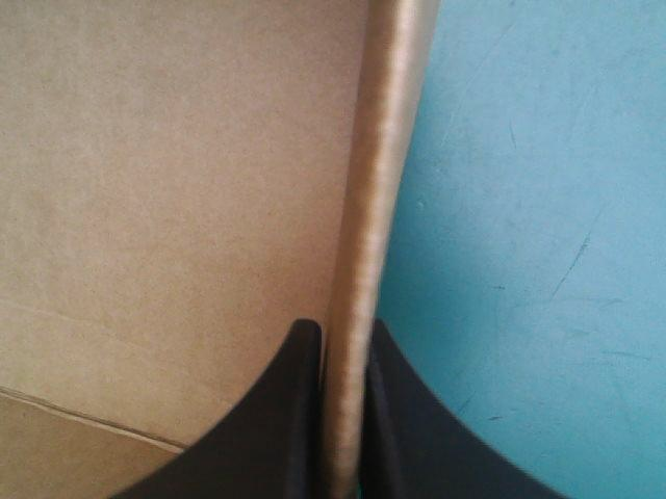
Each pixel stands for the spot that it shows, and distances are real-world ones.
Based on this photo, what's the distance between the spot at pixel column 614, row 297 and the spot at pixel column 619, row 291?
roughly 3 millimeters
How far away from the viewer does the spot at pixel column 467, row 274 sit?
Depth: 214 millimeters.
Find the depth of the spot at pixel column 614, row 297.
Roughly 205 millimeters.
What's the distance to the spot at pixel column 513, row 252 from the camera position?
About 210 millimeters from the camera.
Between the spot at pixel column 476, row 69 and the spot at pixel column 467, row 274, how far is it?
84 millimeters or so.
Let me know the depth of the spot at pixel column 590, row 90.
Depth: 203 millimeters.
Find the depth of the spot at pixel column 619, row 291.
Maybe 205 millimeters.
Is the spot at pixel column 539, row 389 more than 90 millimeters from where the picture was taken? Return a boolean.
true
